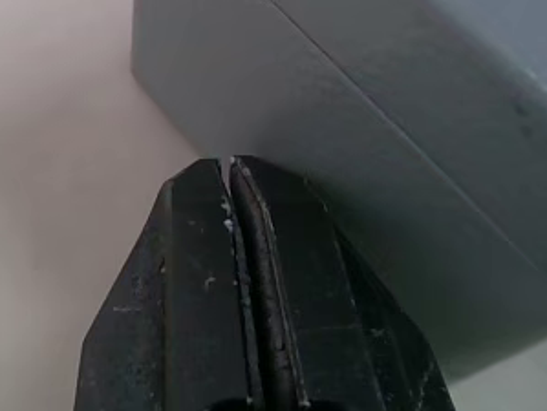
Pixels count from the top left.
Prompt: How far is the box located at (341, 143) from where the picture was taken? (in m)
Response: 0.079 meters

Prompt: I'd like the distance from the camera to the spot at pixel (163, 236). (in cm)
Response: 7.4 centimeters

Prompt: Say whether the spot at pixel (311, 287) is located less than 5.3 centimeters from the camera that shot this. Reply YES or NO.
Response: NO

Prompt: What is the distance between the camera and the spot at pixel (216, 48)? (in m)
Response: 0.088 meters

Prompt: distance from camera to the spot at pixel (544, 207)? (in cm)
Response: 6.6 centimeters

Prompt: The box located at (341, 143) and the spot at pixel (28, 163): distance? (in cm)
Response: 5.1 centimeters

